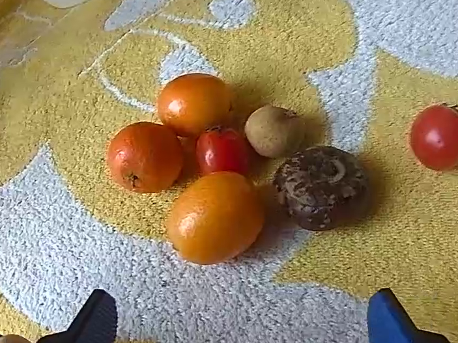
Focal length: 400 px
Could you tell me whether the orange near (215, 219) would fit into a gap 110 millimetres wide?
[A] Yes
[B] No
[A]
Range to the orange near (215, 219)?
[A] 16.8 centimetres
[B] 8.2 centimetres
[A]
